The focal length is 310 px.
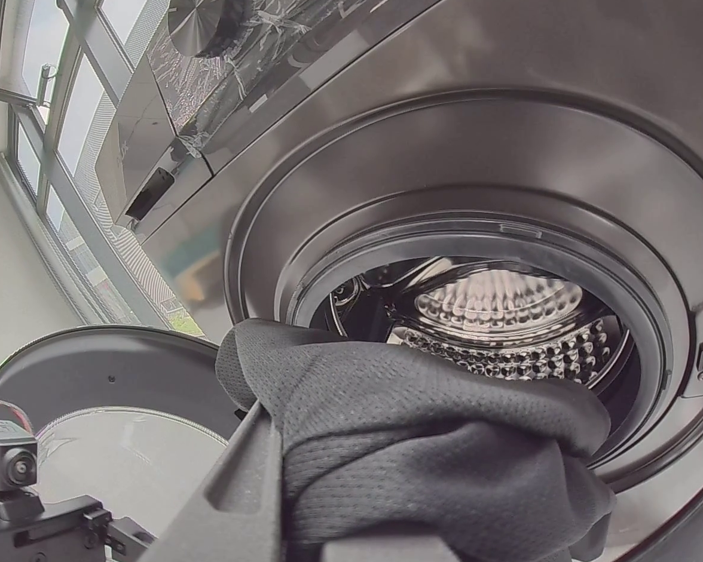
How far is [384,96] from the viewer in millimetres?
132

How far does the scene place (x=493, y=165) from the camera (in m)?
0.143

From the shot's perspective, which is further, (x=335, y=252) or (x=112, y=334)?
(x=112, y=334)

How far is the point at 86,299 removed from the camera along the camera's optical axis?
2.644m

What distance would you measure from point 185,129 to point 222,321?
0.732 ft

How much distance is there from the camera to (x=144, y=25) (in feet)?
2.798

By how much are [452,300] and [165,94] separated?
0.529 m

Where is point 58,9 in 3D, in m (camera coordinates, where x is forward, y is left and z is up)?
(0.827, 1.633, 1.527)

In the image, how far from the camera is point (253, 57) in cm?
13.1

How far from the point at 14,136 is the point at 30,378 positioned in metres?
3.784

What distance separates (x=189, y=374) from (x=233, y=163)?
21.7 cm

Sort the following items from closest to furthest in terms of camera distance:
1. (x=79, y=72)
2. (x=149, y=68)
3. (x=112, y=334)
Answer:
(x=149, y=68) → (x=112, y=334) → (x=79, y=72)

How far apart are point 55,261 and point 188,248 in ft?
12.130

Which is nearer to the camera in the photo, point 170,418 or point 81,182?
point 170,418

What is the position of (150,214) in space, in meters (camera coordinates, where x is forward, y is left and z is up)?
(0.269, 0.204, 0.064)

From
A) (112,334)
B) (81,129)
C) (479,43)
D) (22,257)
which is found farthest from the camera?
(22,257)

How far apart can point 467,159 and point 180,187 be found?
0.705ft

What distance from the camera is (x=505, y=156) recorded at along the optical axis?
5.40 inches

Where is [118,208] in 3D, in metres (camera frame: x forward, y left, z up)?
(0.276, 0.257, 0.074)

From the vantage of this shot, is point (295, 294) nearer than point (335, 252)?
No

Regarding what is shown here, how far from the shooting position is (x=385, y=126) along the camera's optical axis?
0.474 ft

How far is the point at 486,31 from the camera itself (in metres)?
0.099

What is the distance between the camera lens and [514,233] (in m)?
0.155
